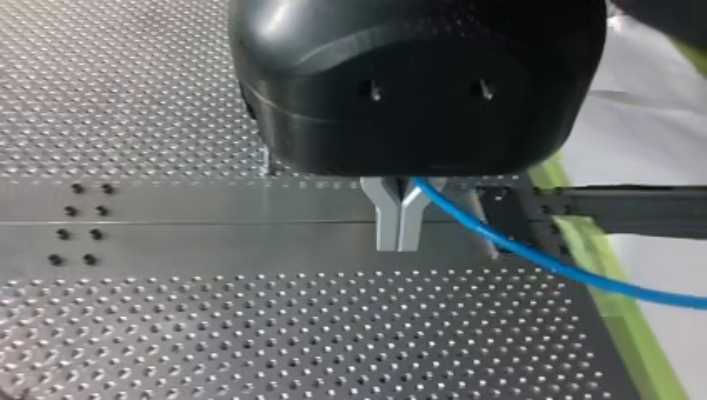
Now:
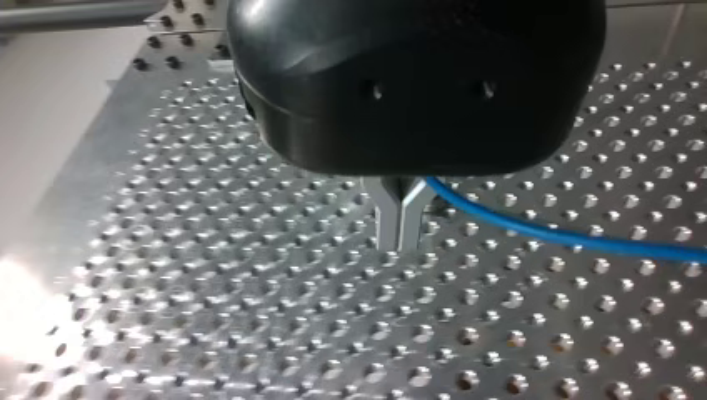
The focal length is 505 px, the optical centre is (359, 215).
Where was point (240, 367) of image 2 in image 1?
out of view
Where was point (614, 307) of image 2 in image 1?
out of view
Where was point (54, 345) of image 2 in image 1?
out of view
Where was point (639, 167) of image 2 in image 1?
[164, 367]
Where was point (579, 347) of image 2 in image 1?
out of view
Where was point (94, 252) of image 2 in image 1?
out of view
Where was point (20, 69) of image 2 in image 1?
out of view
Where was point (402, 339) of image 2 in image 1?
out of view
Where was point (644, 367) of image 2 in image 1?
out of view
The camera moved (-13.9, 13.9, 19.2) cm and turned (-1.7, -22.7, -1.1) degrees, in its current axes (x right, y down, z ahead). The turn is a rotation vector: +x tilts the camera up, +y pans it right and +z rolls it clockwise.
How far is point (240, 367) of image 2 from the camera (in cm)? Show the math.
In image 1: out of view, so can't triangulate
Depth ≈ 23.9 cm
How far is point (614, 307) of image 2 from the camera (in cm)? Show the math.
In image 1: out of view, so can't triangulate
Depth ≈ 22.9 cm
